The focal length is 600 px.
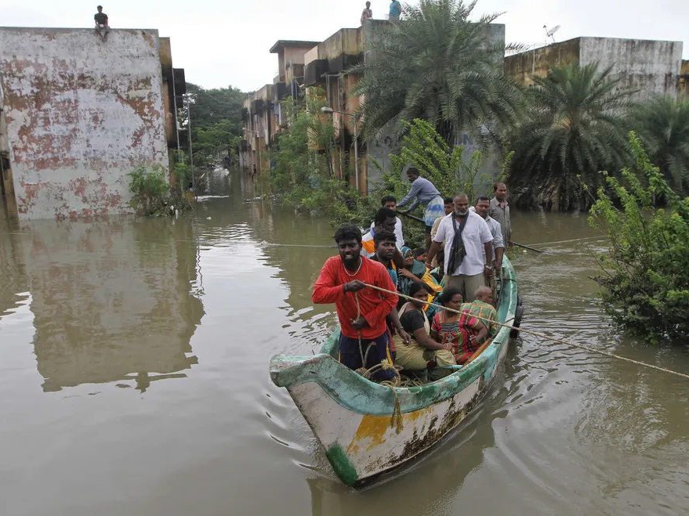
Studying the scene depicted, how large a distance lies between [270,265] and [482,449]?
25.4 feet

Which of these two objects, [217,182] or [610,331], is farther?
[217,182]

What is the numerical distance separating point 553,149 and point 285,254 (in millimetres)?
10121

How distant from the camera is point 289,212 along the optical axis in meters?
21.5

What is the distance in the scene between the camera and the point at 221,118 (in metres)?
52.9

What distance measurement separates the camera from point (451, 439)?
4805mm

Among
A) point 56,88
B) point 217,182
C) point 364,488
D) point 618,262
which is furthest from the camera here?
point 217,182

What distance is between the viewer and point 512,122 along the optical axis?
16579mm

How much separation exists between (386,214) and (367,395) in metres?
3.20

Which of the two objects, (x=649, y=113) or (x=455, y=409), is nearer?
(x=455, y=409)

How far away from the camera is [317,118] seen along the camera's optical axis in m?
21.0

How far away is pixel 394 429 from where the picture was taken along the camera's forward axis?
4.01m

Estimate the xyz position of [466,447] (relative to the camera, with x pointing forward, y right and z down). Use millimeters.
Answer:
(4722, 970, 1504)

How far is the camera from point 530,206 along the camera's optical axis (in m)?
20.1

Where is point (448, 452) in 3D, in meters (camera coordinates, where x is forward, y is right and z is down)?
(4.65, 0.81, 1.52)

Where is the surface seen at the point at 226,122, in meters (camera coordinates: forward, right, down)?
(42.17, -8.33, -9.55)

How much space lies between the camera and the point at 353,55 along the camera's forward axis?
19.2 meters

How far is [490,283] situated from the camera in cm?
698

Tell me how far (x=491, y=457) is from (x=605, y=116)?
16.3 metres

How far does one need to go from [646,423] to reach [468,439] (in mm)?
1541

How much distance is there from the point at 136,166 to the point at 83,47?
399 centimetres

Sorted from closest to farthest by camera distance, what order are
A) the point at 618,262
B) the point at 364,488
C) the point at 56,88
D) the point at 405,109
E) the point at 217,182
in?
1. the point at 364,488
2. the point at 618,262
3. the point at 405,109
4. the point at 56,88
5. the point at 217,182

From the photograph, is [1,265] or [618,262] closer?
[618,262]
